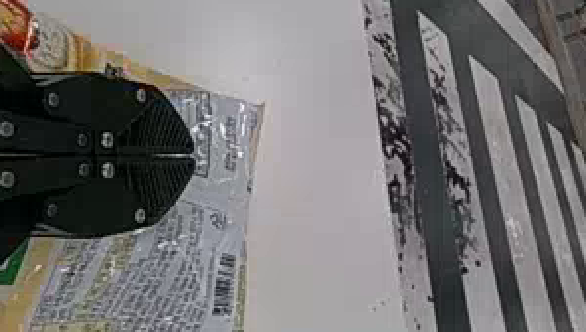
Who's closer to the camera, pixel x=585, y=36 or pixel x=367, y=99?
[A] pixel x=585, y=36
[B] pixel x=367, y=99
[B]
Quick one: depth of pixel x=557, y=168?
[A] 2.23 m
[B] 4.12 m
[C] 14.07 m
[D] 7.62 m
[B]
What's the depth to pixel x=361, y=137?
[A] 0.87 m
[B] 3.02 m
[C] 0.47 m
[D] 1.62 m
[C]
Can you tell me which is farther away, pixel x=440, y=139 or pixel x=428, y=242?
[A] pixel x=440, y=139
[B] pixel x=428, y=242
[A]
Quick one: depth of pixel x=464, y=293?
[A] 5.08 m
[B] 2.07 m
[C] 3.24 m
[B]
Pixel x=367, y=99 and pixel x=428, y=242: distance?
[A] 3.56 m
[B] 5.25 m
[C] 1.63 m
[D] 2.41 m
[C]
